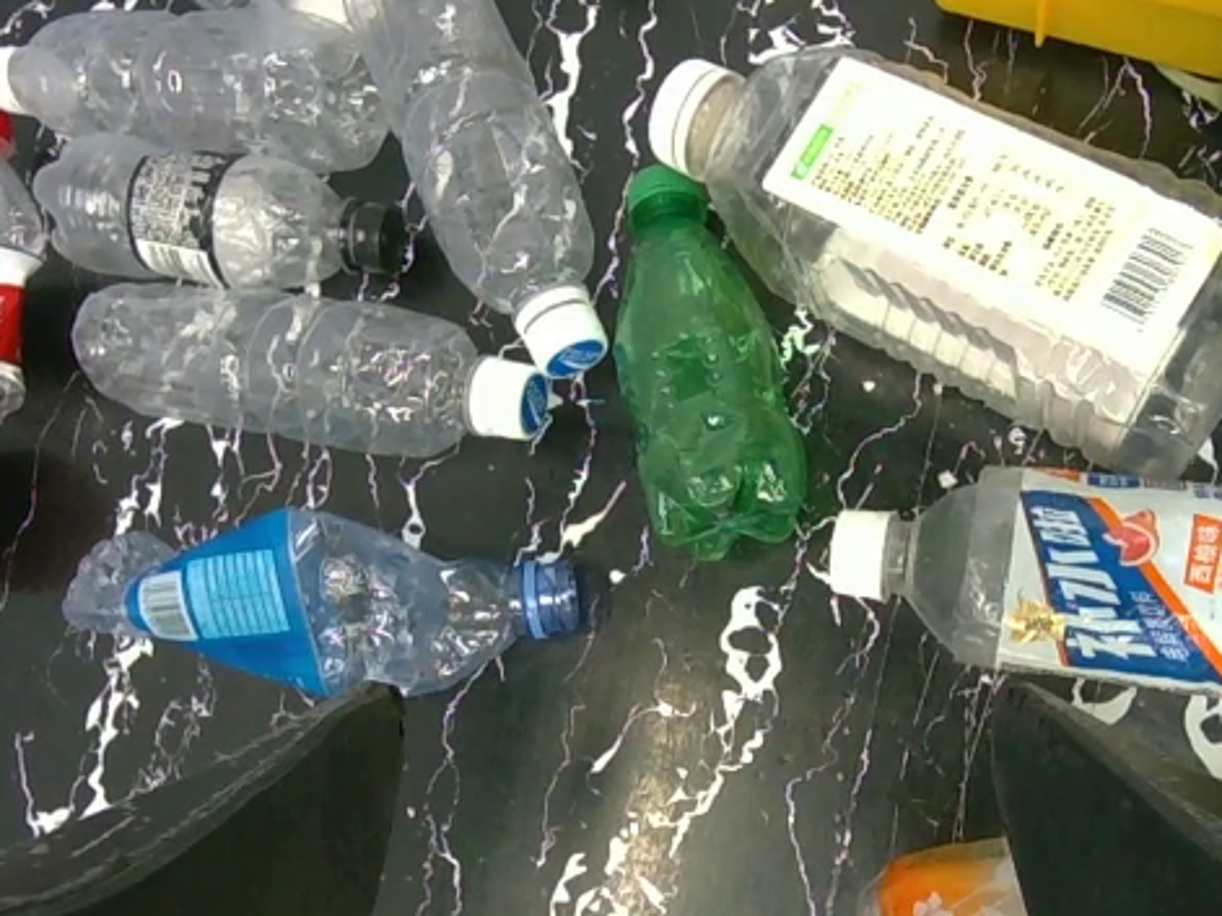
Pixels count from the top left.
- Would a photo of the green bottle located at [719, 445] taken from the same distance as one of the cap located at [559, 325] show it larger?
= yes
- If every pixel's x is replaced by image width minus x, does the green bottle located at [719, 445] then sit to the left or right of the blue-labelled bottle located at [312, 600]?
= left
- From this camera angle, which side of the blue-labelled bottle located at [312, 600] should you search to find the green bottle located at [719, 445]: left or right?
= right
